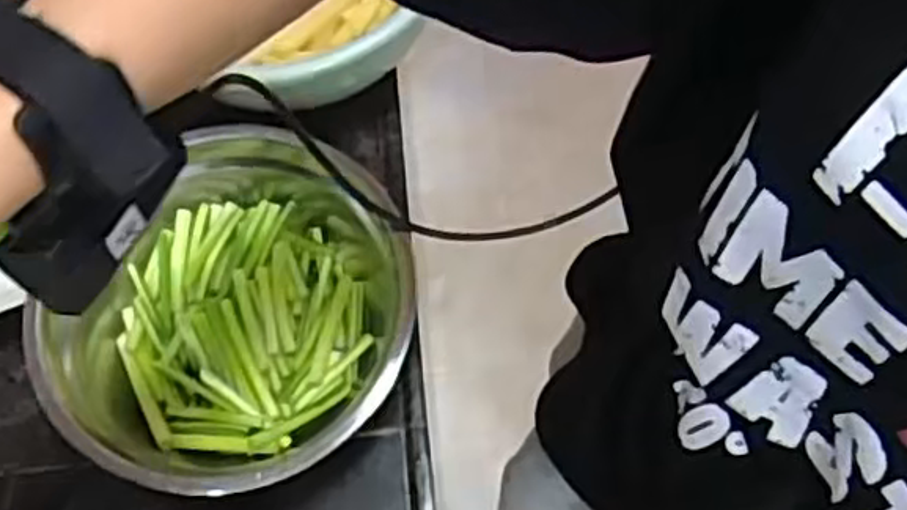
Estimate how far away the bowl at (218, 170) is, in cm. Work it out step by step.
Opposite edges: (351, 198), (95, 465)
Real size ≈ 21.4 cm
Size in the image = √((351 − 95)² + (465 − 198)²) = 370 px
Focal length ≈ 1000 px
Depth = focal length × real size ÷ size in the image = 1000 × 21.4 ÷ 370 = 57.8 cm
